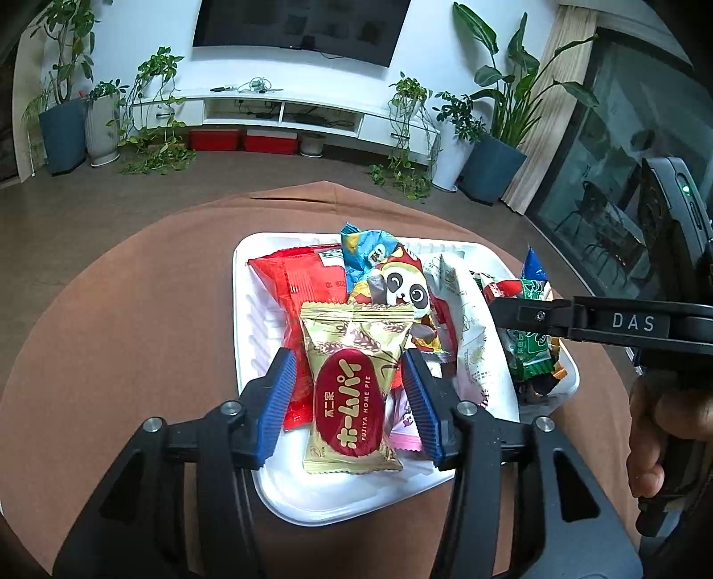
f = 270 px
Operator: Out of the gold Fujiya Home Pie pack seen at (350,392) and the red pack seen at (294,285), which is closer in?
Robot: the gold Fujiya Home Pie pack
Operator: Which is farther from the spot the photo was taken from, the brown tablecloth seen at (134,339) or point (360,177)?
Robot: point (360,177)
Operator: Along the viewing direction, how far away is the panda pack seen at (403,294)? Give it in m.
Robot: approx. 0.2 m
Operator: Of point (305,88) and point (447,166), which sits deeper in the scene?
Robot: point (447,166)
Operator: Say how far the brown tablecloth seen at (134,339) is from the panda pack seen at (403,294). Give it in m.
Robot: approx. 0.2 m
